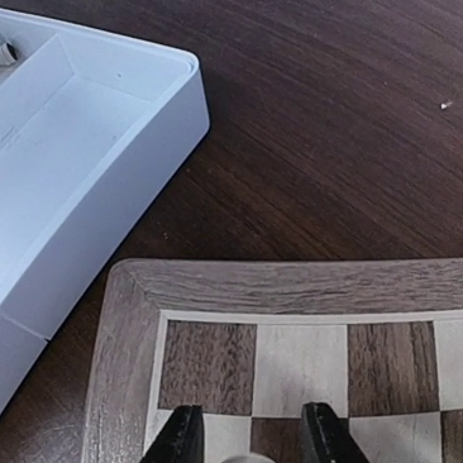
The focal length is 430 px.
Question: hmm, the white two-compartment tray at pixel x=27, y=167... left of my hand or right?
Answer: left

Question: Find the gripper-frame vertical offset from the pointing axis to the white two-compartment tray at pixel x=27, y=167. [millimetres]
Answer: up 17

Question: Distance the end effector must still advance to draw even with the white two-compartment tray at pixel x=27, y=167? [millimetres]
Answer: 133

